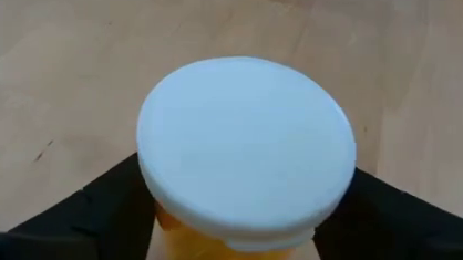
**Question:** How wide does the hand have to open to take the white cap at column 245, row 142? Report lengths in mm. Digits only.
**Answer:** 43

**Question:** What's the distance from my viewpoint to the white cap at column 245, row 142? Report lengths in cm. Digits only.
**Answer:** 7.2

